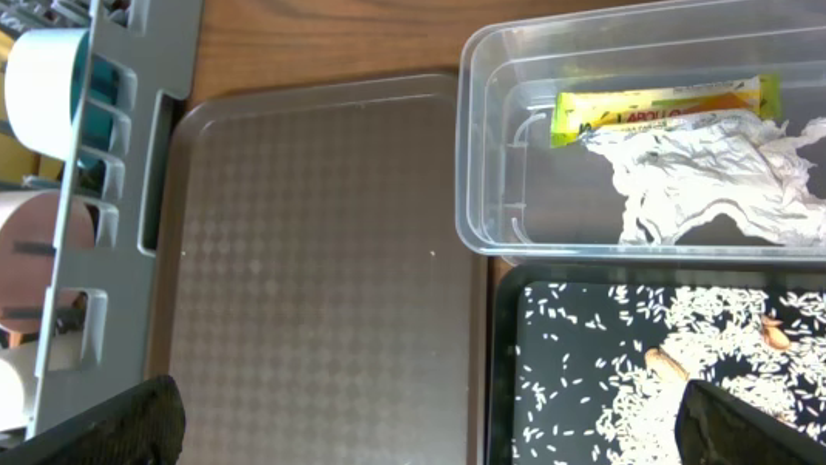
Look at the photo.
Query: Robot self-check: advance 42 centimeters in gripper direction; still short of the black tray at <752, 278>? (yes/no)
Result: No
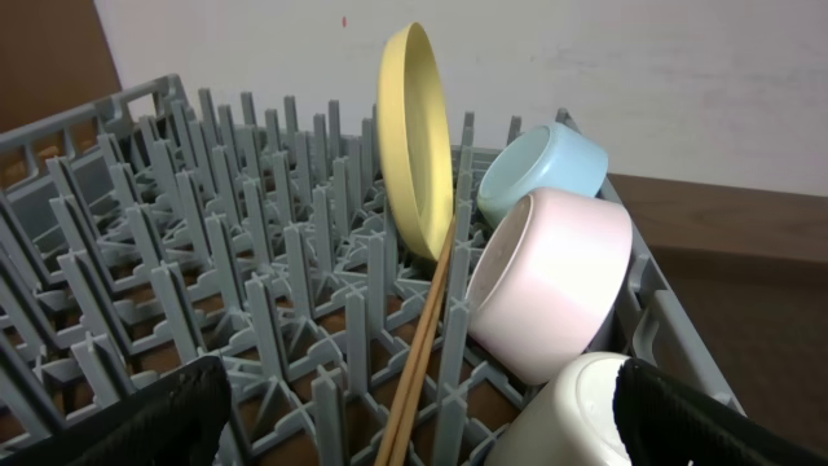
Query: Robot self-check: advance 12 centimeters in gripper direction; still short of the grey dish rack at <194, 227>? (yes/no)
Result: Yes
